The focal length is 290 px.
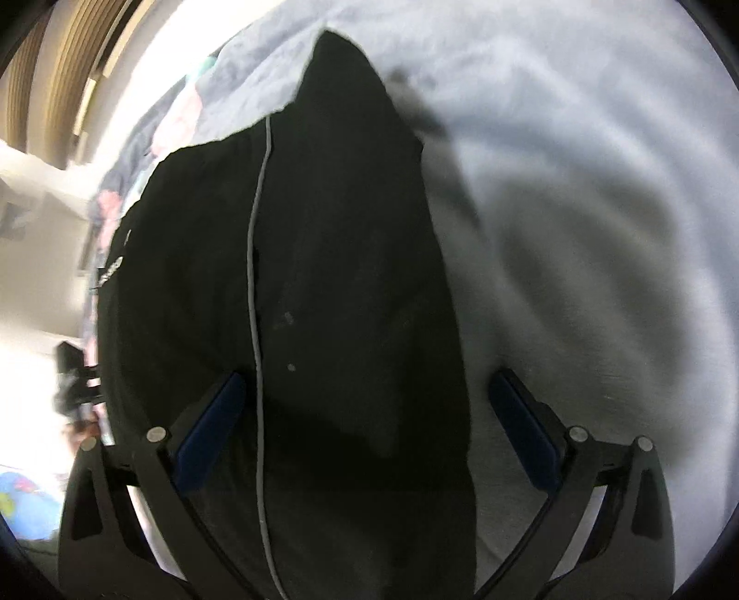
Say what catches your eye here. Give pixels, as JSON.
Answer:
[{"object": "blanket", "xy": [577, 184]}]

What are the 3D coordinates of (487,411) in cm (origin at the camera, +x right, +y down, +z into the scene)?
(4.5, 4.1, 9.3)

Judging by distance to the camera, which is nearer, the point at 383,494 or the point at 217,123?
the point at 383,494

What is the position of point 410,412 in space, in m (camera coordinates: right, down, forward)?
(0.016, 0.041, 0.097)

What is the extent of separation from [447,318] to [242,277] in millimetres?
100

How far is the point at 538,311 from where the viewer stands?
8.8 centimetres

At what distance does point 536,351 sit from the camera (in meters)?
0.087

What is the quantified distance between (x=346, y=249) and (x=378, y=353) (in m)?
0.043

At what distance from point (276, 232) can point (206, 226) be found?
0.193ft

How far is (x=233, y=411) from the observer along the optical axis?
0.100 m

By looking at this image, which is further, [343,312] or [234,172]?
[234,172]

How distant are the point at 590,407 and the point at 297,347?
11.6 cm

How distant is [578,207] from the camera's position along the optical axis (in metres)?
0.080

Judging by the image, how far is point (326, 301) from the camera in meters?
0.114

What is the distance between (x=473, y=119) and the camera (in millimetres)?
103

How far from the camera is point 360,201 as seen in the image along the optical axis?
0.116 m

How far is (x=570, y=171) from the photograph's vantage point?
0.082 m

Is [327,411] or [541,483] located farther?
[327,411]
